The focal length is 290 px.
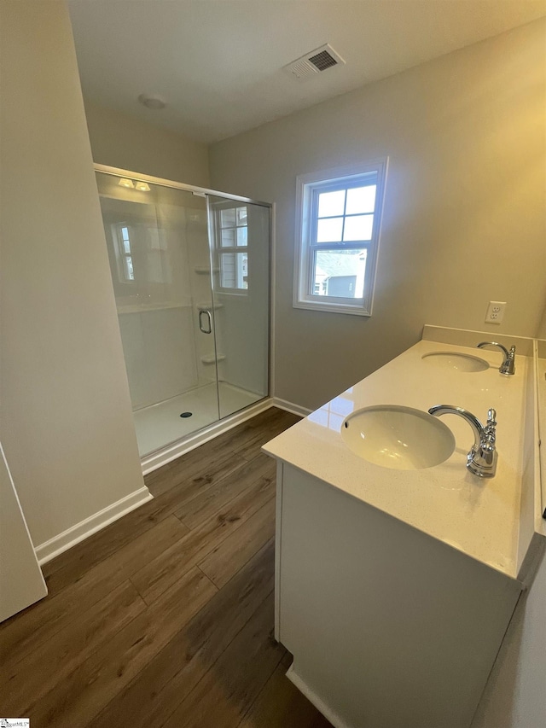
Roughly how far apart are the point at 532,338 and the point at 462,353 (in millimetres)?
349

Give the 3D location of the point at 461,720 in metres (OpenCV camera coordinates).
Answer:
(0.41, 0.79, 0.64)

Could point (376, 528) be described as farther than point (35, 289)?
No

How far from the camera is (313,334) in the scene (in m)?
2.51

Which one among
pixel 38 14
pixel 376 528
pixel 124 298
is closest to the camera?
pixel 376 528

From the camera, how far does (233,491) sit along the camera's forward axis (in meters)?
1.86

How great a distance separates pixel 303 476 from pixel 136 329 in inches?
96.2

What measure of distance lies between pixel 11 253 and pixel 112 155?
1.73 m

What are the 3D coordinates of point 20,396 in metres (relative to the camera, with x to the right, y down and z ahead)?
(-1.06, 0.14, 1.22)

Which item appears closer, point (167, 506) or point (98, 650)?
point (98, 650)

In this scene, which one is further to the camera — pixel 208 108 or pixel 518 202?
pixel 208 108

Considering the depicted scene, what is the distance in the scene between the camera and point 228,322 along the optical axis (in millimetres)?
2949

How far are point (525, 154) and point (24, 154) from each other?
7.40 feet

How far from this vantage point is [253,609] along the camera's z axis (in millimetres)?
1226

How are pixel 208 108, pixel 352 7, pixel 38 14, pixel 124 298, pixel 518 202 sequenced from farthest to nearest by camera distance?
1. pixel 124 298
2. pixel 208 108
3. pixel 518 202
4. pixel 352 7
5. pixel 38 14

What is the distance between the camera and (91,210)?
1.29 metres

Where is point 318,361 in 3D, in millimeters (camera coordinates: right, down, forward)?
(400, -22, 2541)

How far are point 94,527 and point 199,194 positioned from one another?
225 centimetres

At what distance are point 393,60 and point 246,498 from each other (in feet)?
8.75

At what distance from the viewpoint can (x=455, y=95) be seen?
157 centimetres

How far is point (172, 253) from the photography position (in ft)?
9.18

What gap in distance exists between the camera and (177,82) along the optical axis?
185 centimetres

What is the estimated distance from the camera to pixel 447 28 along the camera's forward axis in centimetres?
139
